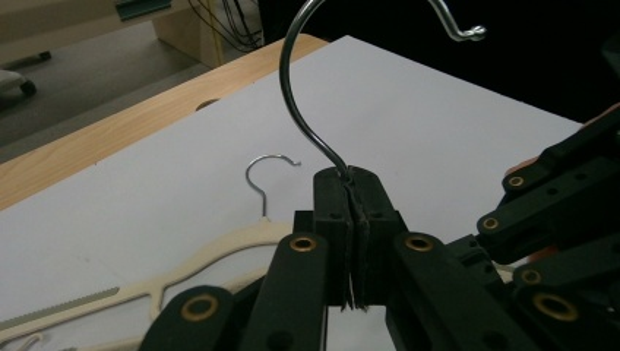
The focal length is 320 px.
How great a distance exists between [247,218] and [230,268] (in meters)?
0.045

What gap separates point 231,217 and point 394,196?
14.2 centimetres

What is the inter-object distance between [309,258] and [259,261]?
0.581ft

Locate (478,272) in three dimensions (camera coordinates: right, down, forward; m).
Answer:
(0.047, 0.027, 0.087)

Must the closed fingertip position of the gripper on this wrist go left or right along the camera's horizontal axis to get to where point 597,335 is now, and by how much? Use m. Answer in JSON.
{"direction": "right", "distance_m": 0.034}

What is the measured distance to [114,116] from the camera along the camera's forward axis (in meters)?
0.384

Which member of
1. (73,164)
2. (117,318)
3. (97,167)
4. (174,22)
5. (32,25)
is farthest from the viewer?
(174,22)

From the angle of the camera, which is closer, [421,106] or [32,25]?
[421,106]

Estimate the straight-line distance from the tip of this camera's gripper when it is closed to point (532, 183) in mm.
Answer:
78

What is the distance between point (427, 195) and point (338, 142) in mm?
103

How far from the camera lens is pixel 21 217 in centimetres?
25.7

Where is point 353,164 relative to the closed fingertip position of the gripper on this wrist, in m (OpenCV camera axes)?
(0.032, -0.017, 0.196)

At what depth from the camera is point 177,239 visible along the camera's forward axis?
247 millimetres

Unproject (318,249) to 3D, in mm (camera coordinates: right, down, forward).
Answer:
(2, 17, 72)

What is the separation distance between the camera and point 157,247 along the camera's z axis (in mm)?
241

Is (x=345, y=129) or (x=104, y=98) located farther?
(x=104, y=98)

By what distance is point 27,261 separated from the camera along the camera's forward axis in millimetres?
231

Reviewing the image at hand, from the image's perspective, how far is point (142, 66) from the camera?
1631mm

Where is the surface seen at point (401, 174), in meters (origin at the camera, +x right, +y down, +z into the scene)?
(0.087, 0.000, 0.300)

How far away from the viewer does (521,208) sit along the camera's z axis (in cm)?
11.7

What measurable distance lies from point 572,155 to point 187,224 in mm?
246

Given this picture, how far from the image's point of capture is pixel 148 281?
0.221 m

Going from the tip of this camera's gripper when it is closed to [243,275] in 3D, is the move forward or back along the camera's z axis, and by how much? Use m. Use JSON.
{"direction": "forward", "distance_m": 0.115}

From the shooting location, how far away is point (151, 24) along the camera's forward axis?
78.08 inches

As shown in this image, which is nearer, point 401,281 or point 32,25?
point 401,281

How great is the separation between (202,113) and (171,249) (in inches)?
6.83

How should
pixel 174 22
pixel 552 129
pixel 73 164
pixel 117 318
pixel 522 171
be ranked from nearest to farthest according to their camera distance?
pixel 522 171 → pixel 117 318 → pixel 73 164 → pixel 552 129 → pixel 174 22
